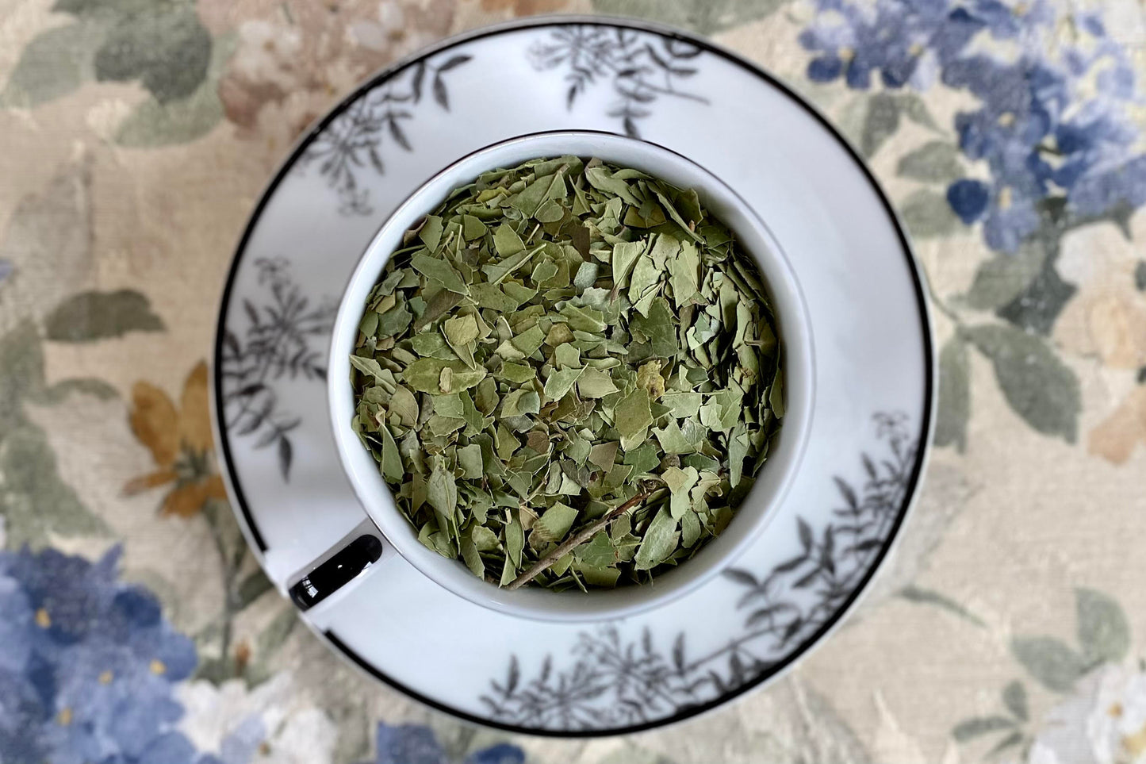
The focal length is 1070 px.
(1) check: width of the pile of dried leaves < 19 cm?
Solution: yes
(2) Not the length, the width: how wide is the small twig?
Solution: 0.2 cm
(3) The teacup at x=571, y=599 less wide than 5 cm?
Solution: no
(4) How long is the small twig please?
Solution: 3.2 cm
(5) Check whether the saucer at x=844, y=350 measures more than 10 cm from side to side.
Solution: yes
